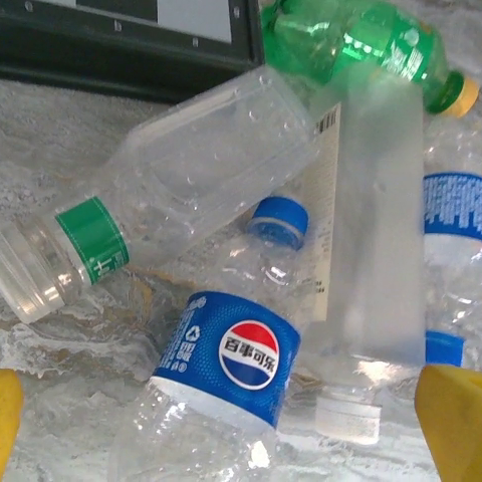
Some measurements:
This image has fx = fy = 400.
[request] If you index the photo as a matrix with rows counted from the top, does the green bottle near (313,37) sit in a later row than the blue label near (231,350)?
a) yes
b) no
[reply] b
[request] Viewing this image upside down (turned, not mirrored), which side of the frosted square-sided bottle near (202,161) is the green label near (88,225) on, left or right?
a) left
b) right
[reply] b
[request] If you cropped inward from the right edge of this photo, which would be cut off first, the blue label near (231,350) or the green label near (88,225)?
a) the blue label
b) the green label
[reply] a
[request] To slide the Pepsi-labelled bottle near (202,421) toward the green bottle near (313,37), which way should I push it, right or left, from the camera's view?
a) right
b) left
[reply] a
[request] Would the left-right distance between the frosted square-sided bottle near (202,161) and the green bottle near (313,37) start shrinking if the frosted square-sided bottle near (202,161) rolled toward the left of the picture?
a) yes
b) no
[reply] b
